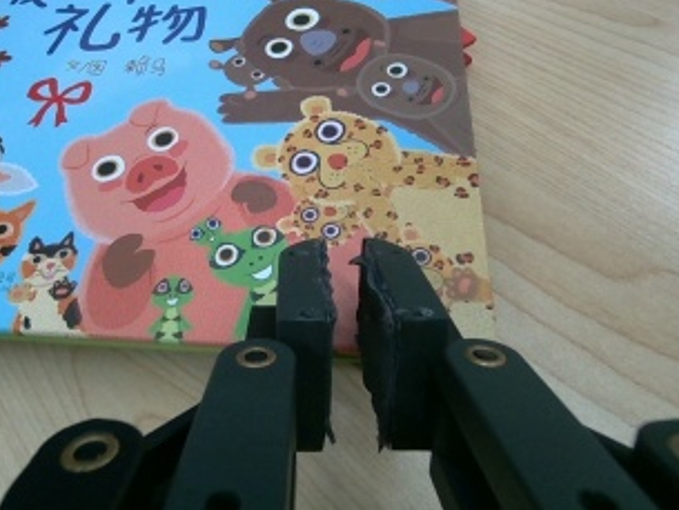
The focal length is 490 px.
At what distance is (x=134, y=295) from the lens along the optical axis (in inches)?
4.65

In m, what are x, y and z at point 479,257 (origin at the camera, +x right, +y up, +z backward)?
(0.034, 0.000, -0.121)

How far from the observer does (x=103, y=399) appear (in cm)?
12.6

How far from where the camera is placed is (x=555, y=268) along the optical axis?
0.142 metres

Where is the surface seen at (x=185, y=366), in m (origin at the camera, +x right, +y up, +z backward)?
(-0.042, -0.031, -0.130)

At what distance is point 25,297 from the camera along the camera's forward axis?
4.66 inches

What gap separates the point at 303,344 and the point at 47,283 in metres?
0.085

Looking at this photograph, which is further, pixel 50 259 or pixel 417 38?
pixel 417 38

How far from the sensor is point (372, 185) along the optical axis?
132mm

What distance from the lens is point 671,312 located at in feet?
0.443

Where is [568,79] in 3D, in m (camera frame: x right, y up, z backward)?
(0.081, 0.063, -0.178)

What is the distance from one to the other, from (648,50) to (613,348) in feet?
0.391

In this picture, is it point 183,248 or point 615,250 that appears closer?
point 183,248

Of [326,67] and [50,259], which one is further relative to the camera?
[326,67]

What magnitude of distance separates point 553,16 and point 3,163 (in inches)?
8.07

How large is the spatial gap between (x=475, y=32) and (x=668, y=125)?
75mm

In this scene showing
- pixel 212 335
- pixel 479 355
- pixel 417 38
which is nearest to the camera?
pixel 479 355

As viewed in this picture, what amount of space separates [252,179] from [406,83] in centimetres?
5.7

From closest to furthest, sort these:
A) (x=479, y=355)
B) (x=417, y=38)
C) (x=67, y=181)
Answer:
(x=479, y=355), (x=67, y=181), (x=417, y=38)

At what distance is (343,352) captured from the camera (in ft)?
0.312

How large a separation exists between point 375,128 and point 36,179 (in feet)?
0.333

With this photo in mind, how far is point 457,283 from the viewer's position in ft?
0.385

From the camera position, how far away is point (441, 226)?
12.5 centimetres
